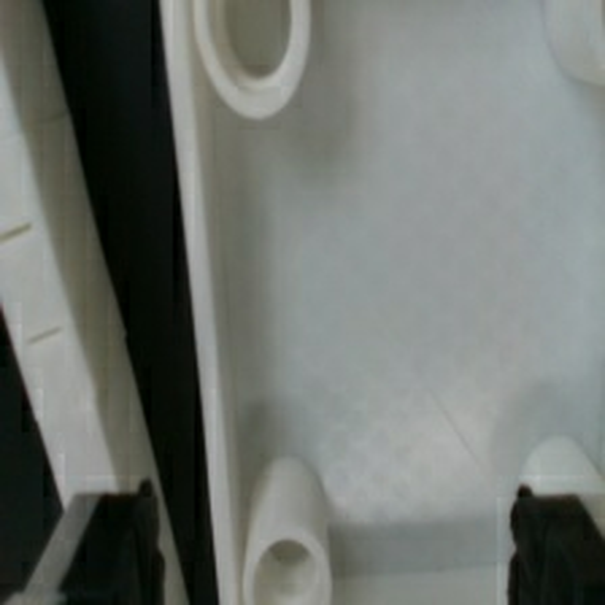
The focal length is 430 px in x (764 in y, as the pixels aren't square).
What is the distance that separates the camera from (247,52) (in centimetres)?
14.5

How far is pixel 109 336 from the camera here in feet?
0.510

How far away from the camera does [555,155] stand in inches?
6.25

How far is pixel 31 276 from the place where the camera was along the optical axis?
0.440 ft

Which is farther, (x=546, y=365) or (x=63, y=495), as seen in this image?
(x=546, y=365)

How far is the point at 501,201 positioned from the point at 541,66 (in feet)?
0.096

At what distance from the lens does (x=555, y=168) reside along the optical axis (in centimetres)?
16.0

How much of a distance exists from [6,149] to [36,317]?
0.099 ft

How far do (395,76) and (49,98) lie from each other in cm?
11.6

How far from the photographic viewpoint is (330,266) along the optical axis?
16.3 cm

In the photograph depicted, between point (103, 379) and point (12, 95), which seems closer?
point (12, 95)

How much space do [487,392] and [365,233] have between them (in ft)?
0.211

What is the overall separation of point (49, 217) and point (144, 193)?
3.1cm

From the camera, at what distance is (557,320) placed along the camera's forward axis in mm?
171

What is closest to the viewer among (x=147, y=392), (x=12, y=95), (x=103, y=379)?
(x=12, y=95)

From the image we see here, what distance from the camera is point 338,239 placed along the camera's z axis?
0.527 feet

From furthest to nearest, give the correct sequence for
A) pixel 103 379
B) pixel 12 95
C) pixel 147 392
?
pixel 147 392
pixel 103 379
pixel 12 95

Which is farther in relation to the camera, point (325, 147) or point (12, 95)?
point (325, 147)

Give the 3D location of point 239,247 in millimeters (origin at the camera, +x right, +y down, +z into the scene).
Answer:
(-25, -11, 160)

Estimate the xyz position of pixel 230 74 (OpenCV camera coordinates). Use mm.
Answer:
(-23, -39, 131)

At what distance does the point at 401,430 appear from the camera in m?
0.177

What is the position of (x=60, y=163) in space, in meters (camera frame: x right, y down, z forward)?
(-0.081, -0.025, 0.141)

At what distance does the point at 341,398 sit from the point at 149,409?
0.253 ft
